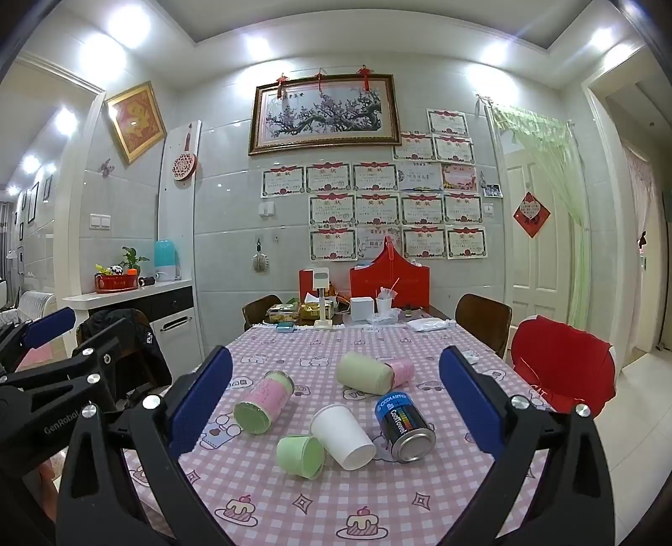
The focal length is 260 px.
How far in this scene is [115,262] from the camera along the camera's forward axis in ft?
3.860

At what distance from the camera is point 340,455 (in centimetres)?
27.8

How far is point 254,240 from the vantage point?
61.44 inches

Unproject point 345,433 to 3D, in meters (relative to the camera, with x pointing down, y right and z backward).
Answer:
(0.211, 0.016, -0.301)

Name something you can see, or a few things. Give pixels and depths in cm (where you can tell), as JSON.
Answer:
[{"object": "pink checked tablecloth", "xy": [378, 504]}, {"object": "blue can", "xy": [402, 426], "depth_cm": 29.7}, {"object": "white paper cup", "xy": [342, 437], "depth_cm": 29.7}, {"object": "small green cup", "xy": [300, 455], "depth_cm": 26.2}]

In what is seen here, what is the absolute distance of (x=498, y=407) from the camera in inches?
2.57

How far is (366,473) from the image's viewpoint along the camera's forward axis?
0.275m

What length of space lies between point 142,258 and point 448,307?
1.975m

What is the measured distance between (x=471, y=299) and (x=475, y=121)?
4.071 feet

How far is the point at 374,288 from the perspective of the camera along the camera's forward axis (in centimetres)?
130.2

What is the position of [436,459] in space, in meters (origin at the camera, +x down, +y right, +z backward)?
(0.265, 0.148, -0.281)

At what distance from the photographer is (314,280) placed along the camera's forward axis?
101.7 centimetres

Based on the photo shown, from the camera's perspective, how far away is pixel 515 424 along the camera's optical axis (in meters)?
0.055

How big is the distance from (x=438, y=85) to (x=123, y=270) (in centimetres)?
240.7

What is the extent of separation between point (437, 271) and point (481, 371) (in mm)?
1008

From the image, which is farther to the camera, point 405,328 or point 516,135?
point 516,135

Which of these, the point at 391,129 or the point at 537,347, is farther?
the point at 391,129

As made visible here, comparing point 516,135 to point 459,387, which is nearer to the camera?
point 459,387
